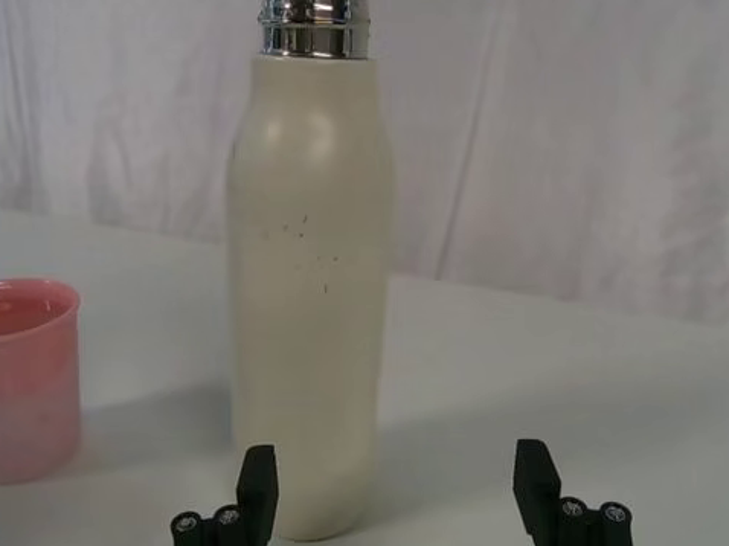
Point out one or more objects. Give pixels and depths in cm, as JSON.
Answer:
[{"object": "cream-white thermos", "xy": [308, 279], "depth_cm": 22.1}, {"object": "pink cup lid", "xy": [3, 374], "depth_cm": 26.4}]

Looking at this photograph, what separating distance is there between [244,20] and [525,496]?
56.3cm

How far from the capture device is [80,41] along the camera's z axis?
663mm

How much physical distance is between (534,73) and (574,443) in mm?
338

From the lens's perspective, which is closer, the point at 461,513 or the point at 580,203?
the point at 461,513

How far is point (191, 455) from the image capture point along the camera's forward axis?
1.043 ft

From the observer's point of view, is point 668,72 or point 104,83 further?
point 104,83

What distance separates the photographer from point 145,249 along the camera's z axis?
59.8cm

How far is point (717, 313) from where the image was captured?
1.847 ft

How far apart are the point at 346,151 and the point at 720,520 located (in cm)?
25.3

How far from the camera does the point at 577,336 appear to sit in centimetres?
46.5

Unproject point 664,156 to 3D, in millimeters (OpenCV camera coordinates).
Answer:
(268, -104, 528)

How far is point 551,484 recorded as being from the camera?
0.515ft

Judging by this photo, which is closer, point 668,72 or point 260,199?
point 260,199

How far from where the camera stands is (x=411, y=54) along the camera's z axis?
559 mm

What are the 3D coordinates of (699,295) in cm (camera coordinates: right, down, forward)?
(31.7, 2.1, 56.1)

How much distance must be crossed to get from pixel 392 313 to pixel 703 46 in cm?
34.4

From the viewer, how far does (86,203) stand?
0.73 meters
